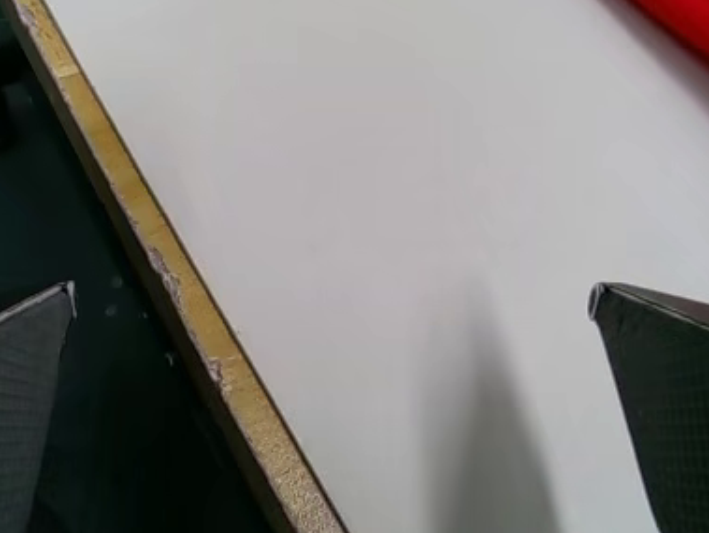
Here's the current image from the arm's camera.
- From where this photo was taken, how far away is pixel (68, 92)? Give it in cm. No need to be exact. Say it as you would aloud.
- Fourteen centimetres
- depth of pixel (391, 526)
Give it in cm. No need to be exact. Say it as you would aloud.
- Eleven centimetres
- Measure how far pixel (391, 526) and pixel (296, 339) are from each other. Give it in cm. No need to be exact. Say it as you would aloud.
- Three centimetres
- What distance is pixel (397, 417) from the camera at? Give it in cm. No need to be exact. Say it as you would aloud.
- Twelve centimetres
